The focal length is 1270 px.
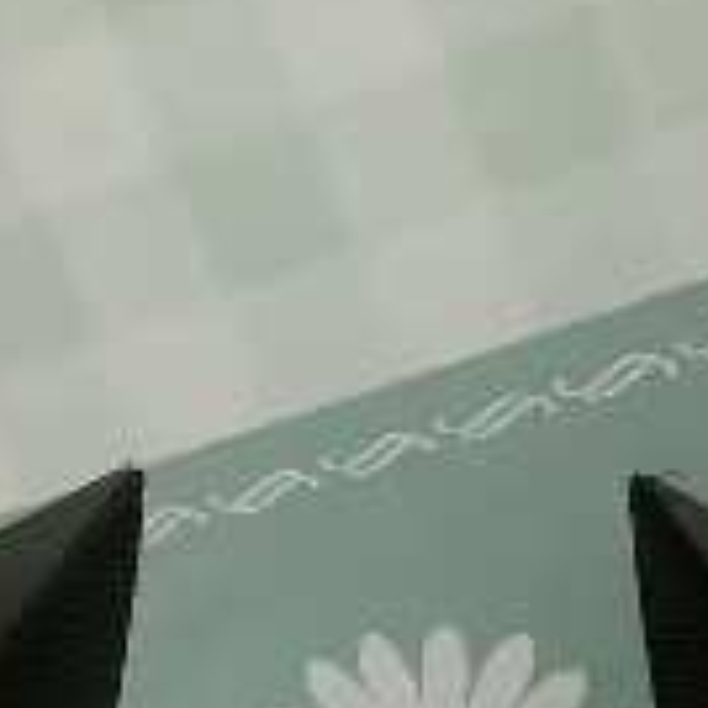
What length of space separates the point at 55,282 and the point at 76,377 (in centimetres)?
2.8

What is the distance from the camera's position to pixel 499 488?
35.7 cm

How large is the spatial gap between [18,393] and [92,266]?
0.148 feet

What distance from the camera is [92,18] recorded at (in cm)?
33.2

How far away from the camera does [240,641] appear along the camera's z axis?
0.381 metres

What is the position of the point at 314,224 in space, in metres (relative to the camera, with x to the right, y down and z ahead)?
(-0.011, -0.035, 0.342)

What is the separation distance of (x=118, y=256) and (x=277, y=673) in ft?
0.437

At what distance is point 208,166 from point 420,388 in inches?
3.28

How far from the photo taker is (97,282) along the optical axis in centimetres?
35.4

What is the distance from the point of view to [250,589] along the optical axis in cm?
37.6

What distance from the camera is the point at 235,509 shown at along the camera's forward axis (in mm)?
369

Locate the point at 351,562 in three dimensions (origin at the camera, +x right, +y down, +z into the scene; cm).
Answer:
(-0.1, 6.0, 37.0)

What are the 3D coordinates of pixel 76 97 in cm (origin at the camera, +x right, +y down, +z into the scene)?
(-7.4, -6.8, 33.9)

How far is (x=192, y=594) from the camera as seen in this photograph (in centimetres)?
37.9

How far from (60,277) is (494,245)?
12.0cm

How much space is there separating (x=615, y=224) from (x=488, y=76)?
0.051 m

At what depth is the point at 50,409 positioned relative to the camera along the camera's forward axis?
1.207 feet

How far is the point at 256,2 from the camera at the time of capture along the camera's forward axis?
1.068ft
